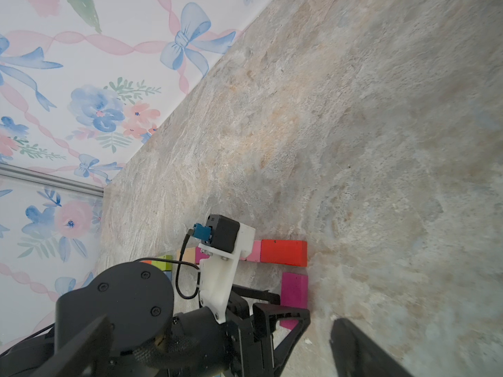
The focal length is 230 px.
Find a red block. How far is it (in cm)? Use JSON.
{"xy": [287, 252], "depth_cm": 30.2}
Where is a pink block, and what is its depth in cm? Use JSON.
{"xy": [294, 282], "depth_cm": 28.7}
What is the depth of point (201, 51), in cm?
54.3
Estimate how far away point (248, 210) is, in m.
0.382
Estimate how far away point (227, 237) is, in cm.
23.1
